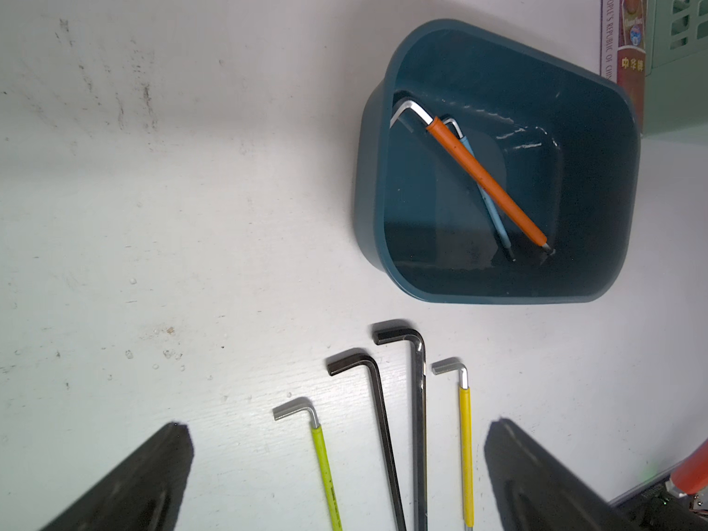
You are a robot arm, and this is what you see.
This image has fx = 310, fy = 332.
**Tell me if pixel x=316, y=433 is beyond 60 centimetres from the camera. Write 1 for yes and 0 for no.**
0

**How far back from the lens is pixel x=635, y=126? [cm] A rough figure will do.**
26 centimetres

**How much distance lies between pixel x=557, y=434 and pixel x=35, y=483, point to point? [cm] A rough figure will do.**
47 centimetres

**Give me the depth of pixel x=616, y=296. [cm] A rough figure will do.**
39 centimetres

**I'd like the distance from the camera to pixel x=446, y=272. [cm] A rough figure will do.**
28 centimetres

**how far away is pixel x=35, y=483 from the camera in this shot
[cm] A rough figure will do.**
19 centimetres

